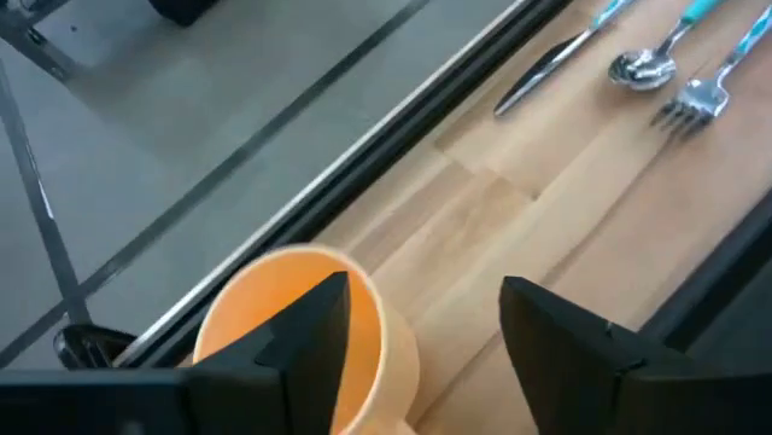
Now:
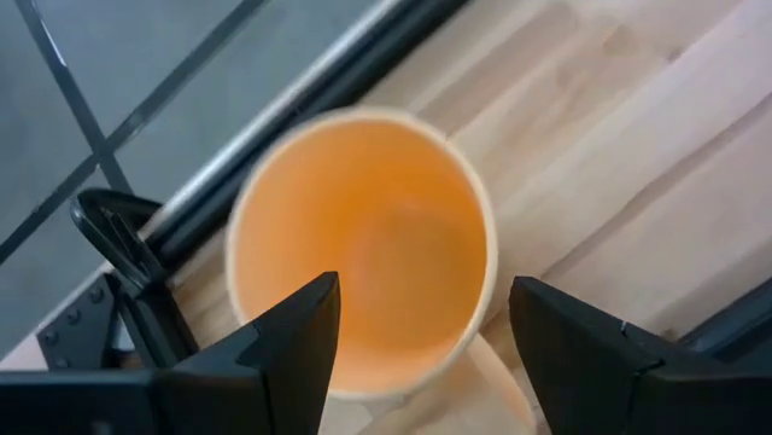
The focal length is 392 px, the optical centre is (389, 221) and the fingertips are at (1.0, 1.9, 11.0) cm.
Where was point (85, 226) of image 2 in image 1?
[65, 355]
